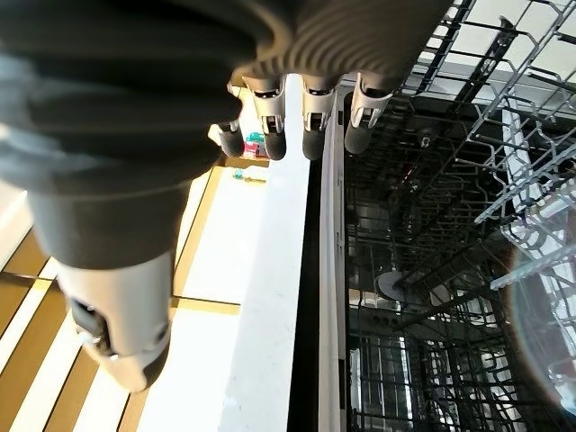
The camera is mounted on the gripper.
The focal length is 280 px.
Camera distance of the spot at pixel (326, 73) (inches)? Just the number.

3.0

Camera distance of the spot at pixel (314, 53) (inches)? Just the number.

2.7

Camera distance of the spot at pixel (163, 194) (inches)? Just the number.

2.4

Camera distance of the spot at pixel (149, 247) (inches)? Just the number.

2.6

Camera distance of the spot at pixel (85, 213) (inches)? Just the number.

2.1

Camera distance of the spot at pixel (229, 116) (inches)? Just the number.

2.5

